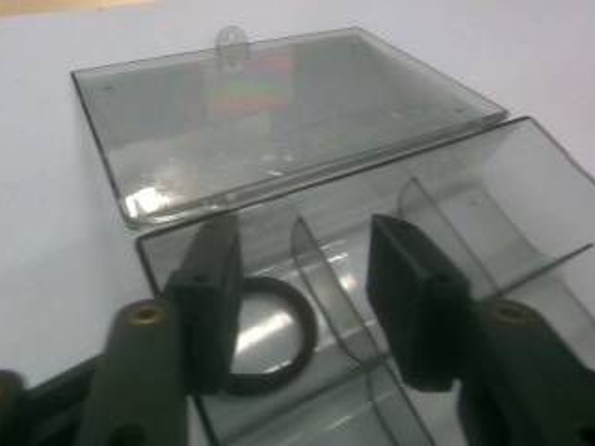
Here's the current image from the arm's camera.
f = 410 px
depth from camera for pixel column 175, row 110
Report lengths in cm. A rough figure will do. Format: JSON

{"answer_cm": 20}

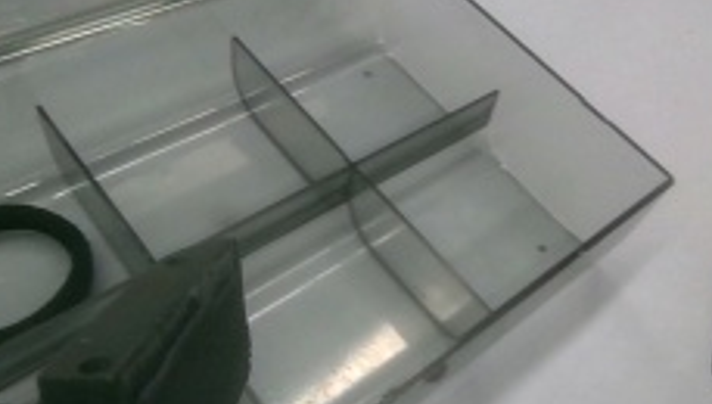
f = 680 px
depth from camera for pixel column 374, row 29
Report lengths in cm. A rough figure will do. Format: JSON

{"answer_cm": 25}

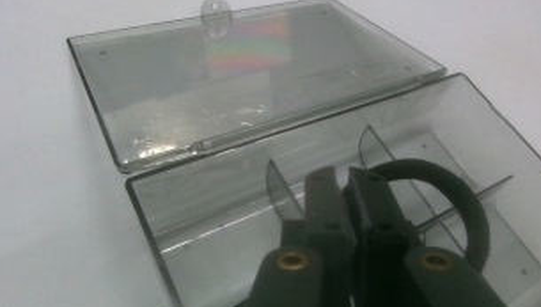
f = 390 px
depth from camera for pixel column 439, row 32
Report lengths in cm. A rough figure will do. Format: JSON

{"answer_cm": 30}

